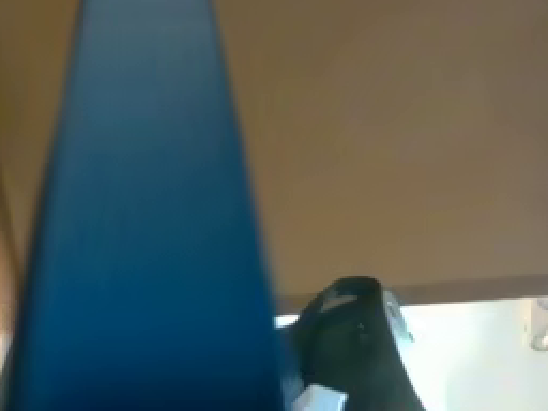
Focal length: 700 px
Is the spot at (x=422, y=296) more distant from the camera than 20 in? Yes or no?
Yes.
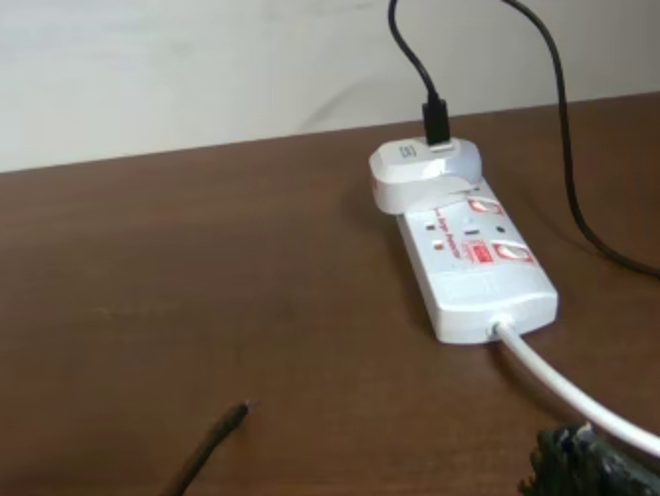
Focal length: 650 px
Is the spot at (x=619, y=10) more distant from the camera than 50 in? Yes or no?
No.
